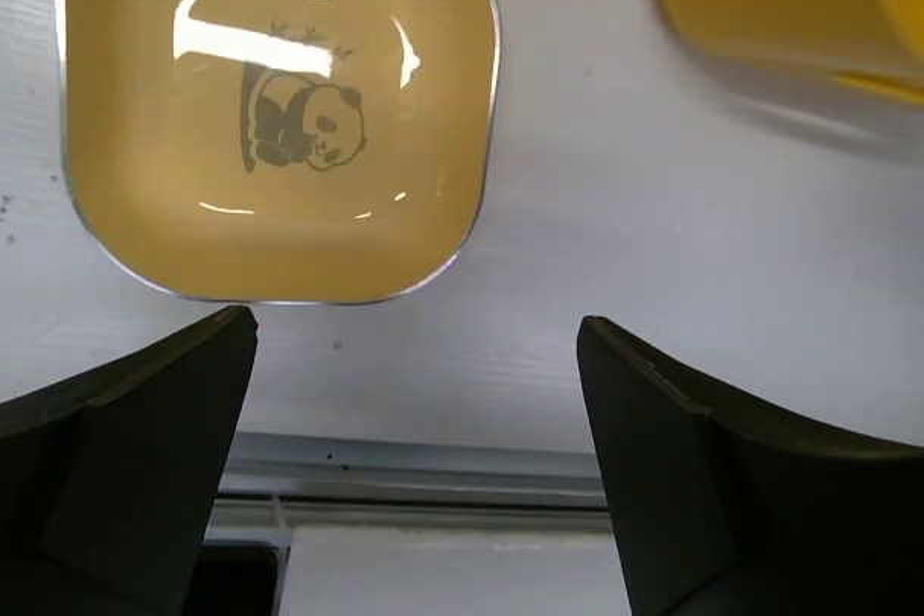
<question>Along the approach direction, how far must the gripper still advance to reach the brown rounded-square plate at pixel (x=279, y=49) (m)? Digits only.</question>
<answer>0.124</answer>
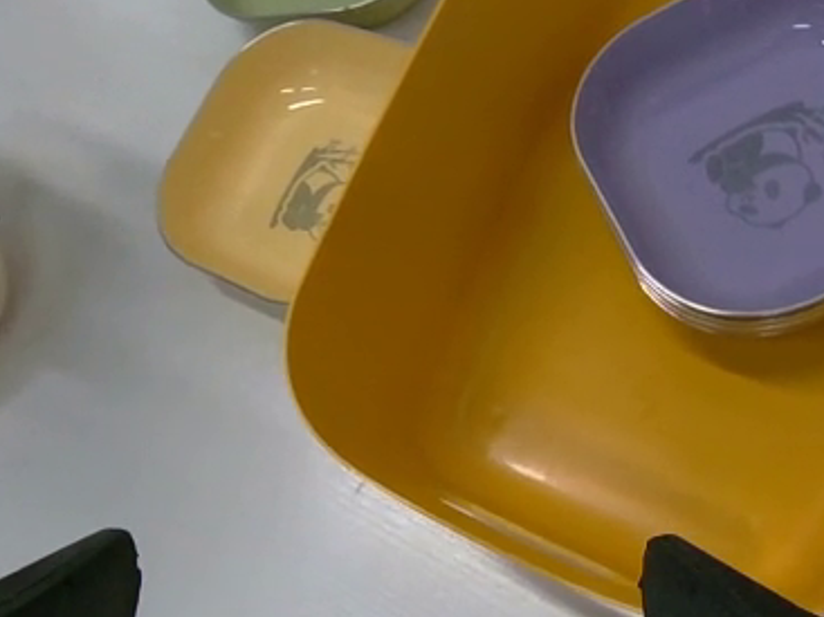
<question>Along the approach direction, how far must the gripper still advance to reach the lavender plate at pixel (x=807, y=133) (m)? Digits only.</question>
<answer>0.236</answer>
